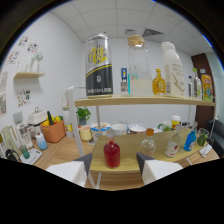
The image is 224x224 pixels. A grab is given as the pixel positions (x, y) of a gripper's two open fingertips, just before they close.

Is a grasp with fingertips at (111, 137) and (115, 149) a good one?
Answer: Yes

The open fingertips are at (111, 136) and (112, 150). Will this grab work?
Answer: Yes

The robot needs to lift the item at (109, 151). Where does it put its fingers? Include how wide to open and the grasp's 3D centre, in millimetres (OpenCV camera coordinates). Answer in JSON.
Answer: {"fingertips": [[98, 146], [124, 143]], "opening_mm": 56, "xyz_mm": [-2, 70, 177]}

